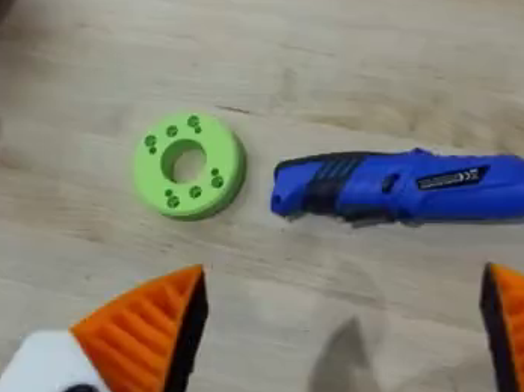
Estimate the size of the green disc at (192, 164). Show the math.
True size ≈ 8.5 cm
Edges: (152, 204), (228, 129)
Size in the image = √((228 - 152)² + (204 - 129)²) = 107 px
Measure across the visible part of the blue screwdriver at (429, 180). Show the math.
True size ≈ 4.9 cm
Edges: (429, 153), (429, 220)
Size in the image = 220 - 153 = 67 px
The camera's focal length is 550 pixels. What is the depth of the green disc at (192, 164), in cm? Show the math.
Depth = focal length × true size / size in the image = 550 × 8.5 / 107 = 43.7 cm
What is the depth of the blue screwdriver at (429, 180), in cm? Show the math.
Depth = focal length × true size / size in the image = 550 × 4.9 / 67 = 40.2 cm
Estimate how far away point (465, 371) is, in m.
0.396
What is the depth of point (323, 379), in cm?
40.9
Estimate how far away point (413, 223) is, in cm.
42.5
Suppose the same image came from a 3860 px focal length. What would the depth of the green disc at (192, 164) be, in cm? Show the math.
Depth = focal length × true size / size in the image = 3860 × 8.5 / 107 = 306.6 cm
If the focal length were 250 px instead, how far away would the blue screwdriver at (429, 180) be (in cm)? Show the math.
Depth = focal length × true size / size in the image = 250 × 4.9 / 67 = 18.3 cm
